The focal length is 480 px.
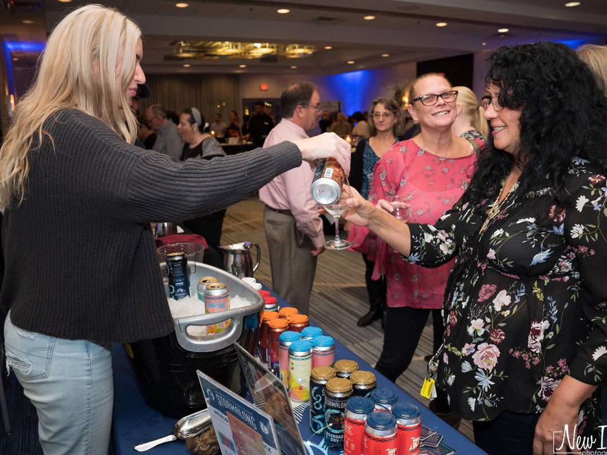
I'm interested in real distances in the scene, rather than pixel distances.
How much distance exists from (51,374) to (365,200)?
3.37 ft

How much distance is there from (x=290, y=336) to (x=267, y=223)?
2012 millimetres

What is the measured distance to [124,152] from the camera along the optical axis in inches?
36.0

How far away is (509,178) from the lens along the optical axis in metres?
1.47

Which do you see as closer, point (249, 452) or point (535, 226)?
point (249, 452)

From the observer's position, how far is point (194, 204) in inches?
36.7

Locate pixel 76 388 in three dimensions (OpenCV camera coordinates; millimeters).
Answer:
(-522, 369, 1093)

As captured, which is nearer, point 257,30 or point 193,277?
point 193,277

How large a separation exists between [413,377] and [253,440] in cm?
237

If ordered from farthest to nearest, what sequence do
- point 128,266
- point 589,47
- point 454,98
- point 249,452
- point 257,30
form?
point 257,30, point 454,98, point 589,47, point 128,266, point 249,452

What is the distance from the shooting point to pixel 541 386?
4.18 ft

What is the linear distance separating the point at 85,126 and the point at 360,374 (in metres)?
0.78

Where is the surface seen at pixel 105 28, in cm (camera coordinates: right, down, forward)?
(-42, -42, 101)

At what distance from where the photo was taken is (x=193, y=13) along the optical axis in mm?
7777

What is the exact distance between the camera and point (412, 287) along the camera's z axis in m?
2.22

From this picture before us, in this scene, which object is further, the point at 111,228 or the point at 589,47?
the point at 589,47

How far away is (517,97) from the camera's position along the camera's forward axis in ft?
4.14

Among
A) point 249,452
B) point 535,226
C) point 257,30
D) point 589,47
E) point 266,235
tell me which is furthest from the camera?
point 257,30

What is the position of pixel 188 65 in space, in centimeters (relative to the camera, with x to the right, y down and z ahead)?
(-339, -478, 1404)

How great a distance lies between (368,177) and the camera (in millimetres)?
3901

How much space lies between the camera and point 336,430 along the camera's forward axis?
108cm

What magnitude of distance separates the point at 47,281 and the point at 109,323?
16cm

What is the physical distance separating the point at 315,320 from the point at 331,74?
14073mm
